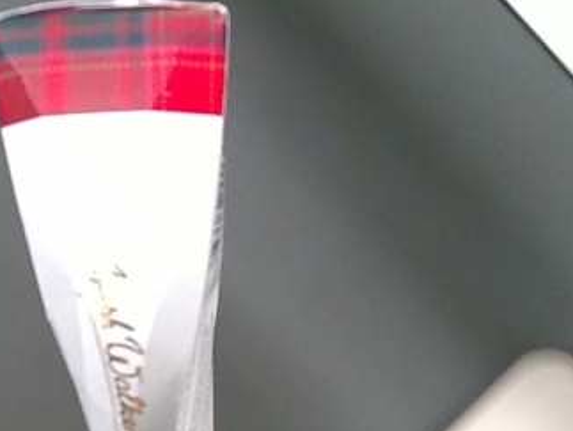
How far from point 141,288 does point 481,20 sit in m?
0.527

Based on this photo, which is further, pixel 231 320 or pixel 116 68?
pixel 231 320

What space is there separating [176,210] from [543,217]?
0.532 m

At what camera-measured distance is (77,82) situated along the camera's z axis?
12.2 cm

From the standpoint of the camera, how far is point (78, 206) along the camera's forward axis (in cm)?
11.8

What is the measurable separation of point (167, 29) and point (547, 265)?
1.769 ft

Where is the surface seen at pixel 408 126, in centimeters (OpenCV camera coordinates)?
(9.5, -6.9, 58.5)

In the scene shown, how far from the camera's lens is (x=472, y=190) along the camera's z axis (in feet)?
1.948

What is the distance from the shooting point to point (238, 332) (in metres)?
0.575

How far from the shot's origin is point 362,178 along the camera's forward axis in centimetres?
58.2

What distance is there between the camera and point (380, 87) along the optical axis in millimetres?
581

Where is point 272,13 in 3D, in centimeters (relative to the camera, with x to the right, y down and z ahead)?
(-1.4, -15.6, 56.7)

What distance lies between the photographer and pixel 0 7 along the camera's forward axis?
0.538 metres

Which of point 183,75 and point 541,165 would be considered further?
point 541,165

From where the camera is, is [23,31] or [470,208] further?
[470,208]

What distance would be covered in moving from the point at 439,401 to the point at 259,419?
0.506 feet

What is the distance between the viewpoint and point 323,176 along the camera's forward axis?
0.578 meters
